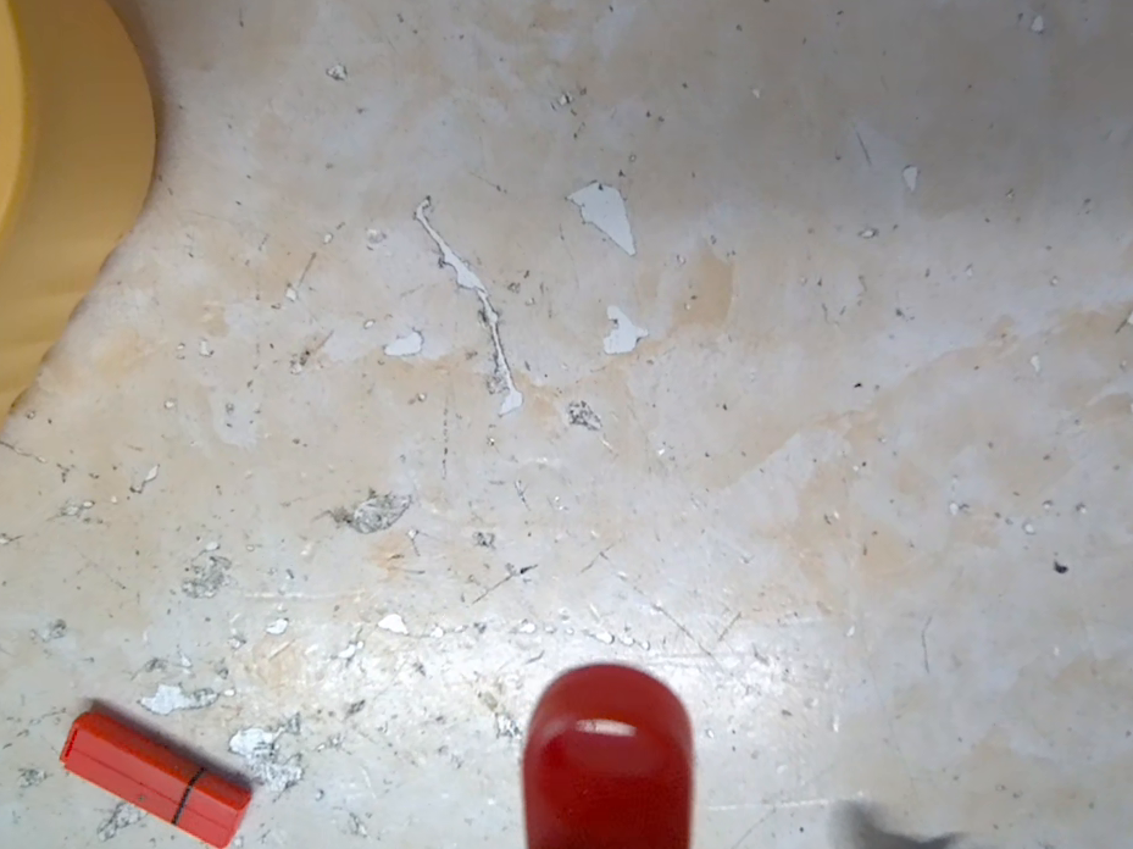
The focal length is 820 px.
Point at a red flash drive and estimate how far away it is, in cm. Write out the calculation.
Location: (118, 756)
Opposite edges: (70, 733), (240, 822)
Apparent span = √((240 − 70)² + (822 − 733)²) = 192 px
True span ≈ 5.6 cm
Depth = focal length × true span ÷ apparent span = 820 × 5.6 ÷ 192 = 23.9 cm
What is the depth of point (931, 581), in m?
0.229
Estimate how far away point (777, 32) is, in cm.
20.3
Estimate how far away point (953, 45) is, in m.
0.202
